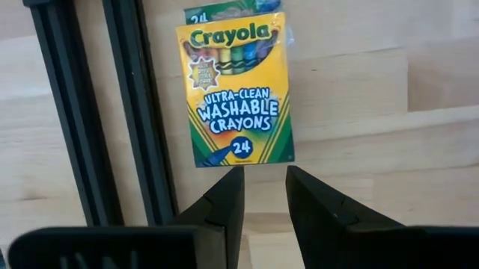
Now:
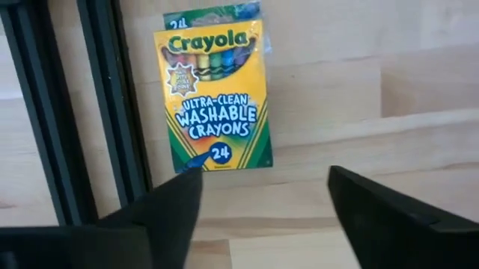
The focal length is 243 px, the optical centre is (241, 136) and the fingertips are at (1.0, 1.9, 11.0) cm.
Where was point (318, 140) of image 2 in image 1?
[342, 134]
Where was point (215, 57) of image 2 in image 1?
[237, 51]
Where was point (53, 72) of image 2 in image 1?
[79, 69]
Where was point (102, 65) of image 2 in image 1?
[126, 61]
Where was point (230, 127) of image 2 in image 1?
[252, 121]
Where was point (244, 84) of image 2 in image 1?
[266, 78]
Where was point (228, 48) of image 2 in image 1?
[250, 41]
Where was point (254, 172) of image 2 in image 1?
[275, 166]
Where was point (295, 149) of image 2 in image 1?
[317, 143]
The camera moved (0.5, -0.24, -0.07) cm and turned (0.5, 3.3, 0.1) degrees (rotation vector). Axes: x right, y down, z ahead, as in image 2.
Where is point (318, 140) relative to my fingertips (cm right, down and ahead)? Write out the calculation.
In image 1: (342, 134)
Lens distortion: small
With the camera's turn undone = (342, 134) rotated by (-0.5, -3.3, -0.1) degrees = (326, 136)
Disparity in x = 326 - 318 = 8 px, too small to triangulate
Depth by eye ~ 19.6 cm
Right of the camera = (x - centre x) * depth / focal length = (318 - 241) * 19.6 / 243 = 6.2 cm
Down from the camera = (y - centre y) * depth / focal length = (140 - 136) * 19.6 / 243 = 0.3 cm
From the fingertips = (right, down, depth) - fingertips = (6.2, 0.3, 19.6) - (1.0, 1.9, 11.0) = (5.2, -1.6, 8.6) cm
Between the fingers? no
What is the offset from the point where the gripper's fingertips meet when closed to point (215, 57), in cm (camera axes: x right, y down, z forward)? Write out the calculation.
In image 1: (237, 51)
Lens distortion: small
With the camera's turn undone = (237, 51) rotated by (-0.5, -3.3, -0.1) degrees = (223, 53)
Disparity in x = 223 - 215 = 8 px, too small to triangulate
Depth by eye ~ 15.9 cm
Right of the camera = (x - centre x) * depth / focal length = (215 - 241) * 15.9 / 243 = -1.7 cm
Down from the camera = (y - centre y) * depth / focal length = (57 - 136) * 15.9 / 243 = -5.2 cm
From the fingertips = (right, down, depth) - fingertips = (-1.7, -5.2, 15.9) - (1.0, 1.9, 11.0) = (-2.7, -7.1, 4.9) cm
Between the fingers? no
